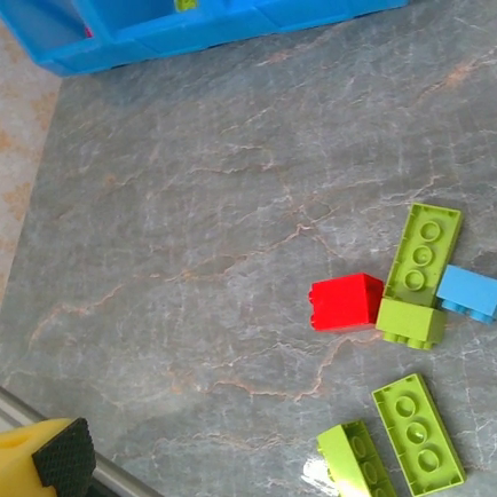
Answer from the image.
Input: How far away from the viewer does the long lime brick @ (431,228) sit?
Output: 28.3 cm
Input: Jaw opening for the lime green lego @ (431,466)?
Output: 3.4 cm
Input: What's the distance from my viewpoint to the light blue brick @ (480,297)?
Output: 23.8 cm
